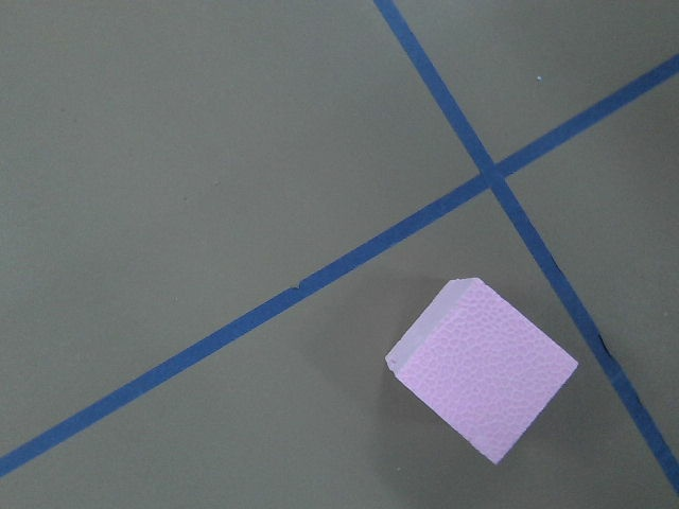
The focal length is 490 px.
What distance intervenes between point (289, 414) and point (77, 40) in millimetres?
251

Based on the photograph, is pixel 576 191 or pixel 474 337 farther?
pixel 576 191

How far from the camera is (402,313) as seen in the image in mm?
280

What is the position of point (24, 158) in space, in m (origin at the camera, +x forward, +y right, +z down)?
(0.283, -0.181, -0.057)

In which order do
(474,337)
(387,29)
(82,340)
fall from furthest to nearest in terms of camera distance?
(387,29), (82,340), (474,337)

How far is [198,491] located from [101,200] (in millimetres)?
171

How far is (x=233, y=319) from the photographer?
0.277 metres

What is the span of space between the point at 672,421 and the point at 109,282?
0.327 meters

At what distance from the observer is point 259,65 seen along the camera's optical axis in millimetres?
293

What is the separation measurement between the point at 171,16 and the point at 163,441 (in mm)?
246

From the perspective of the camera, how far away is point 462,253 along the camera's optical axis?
11.19 inches

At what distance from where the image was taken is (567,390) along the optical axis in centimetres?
27.7

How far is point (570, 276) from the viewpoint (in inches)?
11.19

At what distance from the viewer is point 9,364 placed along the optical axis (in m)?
0.270

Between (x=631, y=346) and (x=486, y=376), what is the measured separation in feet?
0.390

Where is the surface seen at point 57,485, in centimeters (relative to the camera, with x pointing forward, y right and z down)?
(26.4, -15.2, 12.3)

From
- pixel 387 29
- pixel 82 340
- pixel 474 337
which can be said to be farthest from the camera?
pixel 387 29

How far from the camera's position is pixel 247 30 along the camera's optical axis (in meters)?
0.295

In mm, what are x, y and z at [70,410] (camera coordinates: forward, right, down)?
(269, -147, 85)

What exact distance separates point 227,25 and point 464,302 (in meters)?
0.214

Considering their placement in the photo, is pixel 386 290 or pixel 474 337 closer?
pixel 474 337

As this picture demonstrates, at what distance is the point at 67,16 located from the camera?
0.293 meters
